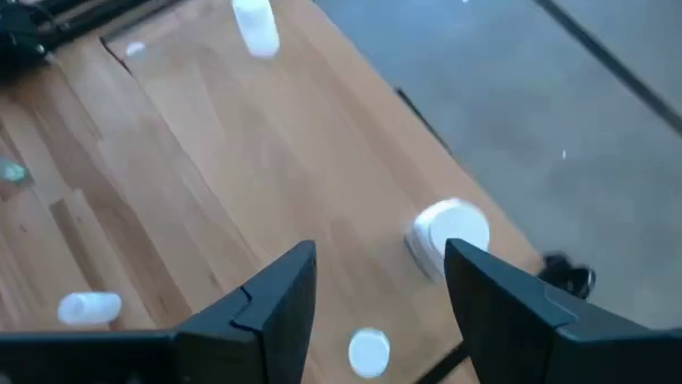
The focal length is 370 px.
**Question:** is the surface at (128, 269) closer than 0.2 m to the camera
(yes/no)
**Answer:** no

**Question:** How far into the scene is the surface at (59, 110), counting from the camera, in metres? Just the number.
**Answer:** 0.520

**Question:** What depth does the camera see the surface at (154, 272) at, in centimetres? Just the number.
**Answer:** 45.5

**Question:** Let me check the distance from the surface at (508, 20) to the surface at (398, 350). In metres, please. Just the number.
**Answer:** 1.705

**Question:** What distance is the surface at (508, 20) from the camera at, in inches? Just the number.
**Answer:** 62.0

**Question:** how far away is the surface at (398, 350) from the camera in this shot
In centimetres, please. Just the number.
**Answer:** 29.1

